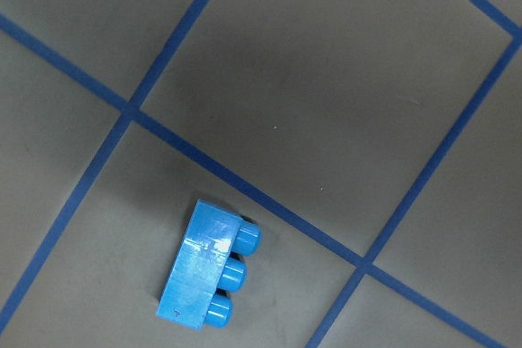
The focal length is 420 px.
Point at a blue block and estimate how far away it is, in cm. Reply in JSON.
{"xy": [205, 268], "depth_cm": 32.1}
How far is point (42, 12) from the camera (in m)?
0.332
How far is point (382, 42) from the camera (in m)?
0.348
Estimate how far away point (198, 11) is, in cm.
33.8
